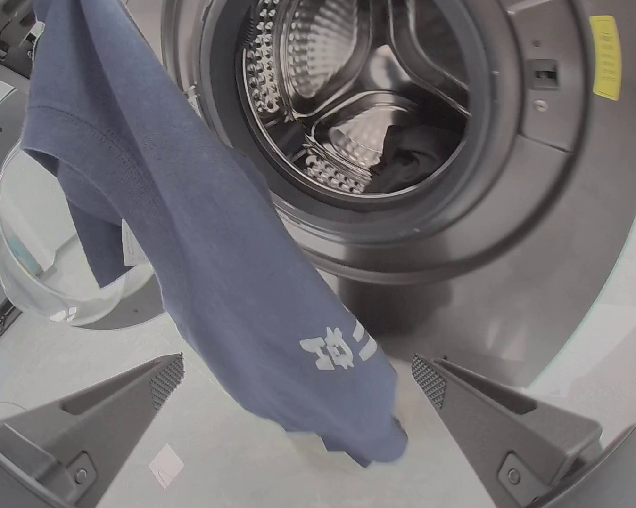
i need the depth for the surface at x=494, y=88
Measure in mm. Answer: Approximately 133 millimeters
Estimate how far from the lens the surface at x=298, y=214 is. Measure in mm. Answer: Approximately 339 millimeters
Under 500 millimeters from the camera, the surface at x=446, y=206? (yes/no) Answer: Yes
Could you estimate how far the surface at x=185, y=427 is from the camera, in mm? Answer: Approximately 455 millimeters
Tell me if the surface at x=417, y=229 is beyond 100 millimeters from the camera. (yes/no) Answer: Yes
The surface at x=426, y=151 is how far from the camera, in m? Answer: Approximately 0.281 meters
